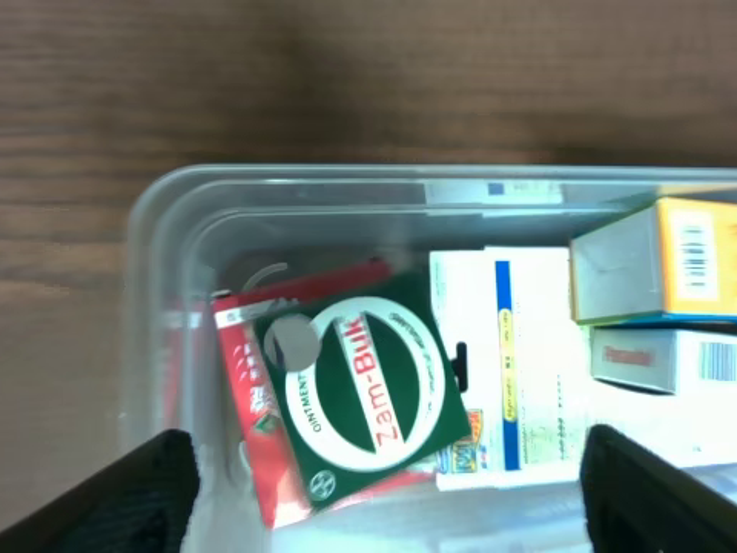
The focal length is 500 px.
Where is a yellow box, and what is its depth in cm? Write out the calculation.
Pixel: (699, 261)
Edge pixels: (717, 321), (718, 202)
Size in the image = sqrt((718 - 717)**2 + (321 - 202)**2) = 119 px
Actual size ~ 4.1 cm
Depth = focal length * actual size / size in the image = 500 * 4.1 / 119 = 17.2 cm
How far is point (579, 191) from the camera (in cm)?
17.0
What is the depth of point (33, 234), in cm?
20.6
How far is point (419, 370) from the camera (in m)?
0.174
